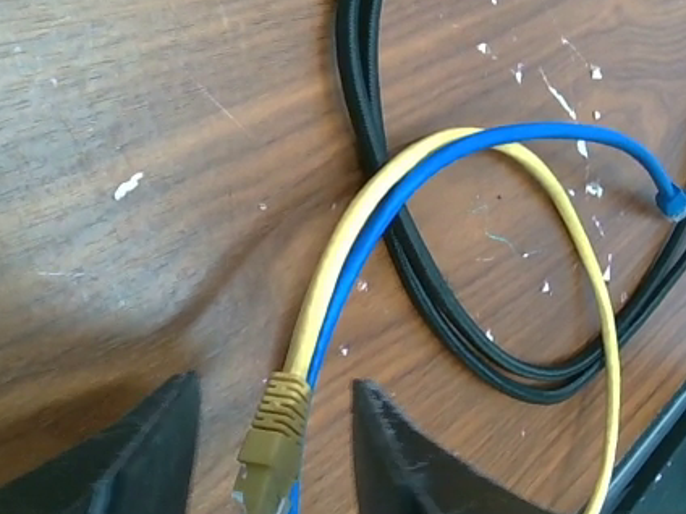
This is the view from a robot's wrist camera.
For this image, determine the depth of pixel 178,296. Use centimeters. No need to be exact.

It's 16 centimeters away.

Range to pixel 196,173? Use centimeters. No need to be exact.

Looks like 16 centimeters.

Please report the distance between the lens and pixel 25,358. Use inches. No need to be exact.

That's 5 inches.

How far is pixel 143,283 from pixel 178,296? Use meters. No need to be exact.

I get 0.01 meters.

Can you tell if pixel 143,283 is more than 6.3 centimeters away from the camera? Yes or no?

Yes.

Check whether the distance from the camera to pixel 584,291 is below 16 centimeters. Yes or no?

No.

